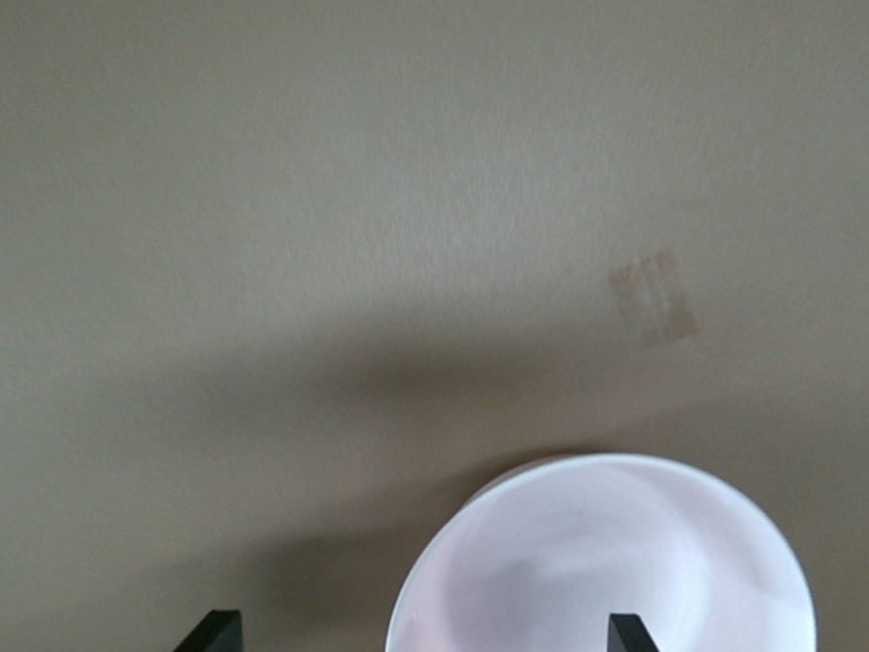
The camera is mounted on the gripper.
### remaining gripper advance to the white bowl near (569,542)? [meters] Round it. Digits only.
0.05

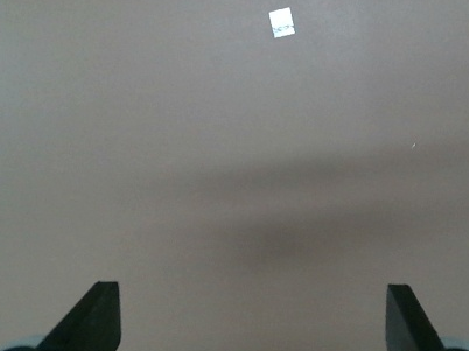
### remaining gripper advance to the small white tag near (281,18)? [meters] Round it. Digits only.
0.37

